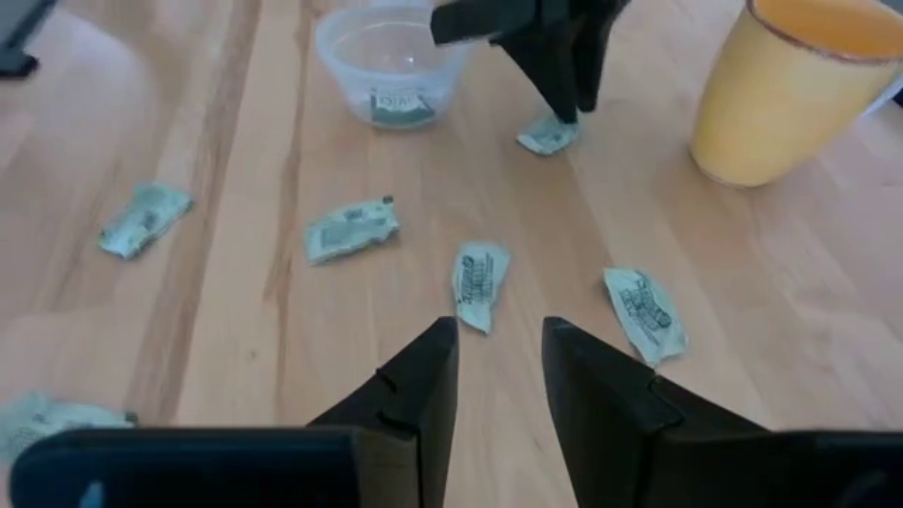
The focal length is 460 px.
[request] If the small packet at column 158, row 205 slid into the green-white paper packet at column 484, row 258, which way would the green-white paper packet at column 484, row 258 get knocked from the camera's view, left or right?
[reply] right
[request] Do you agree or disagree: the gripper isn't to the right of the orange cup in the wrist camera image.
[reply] agree
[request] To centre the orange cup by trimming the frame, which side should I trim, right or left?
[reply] left
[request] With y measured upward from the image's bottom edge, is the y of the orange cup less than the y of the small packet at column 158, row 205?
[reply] no
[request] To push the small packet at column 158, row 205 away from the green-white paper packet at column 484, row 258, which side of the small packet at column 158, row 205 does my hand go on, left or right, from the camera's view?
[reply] right
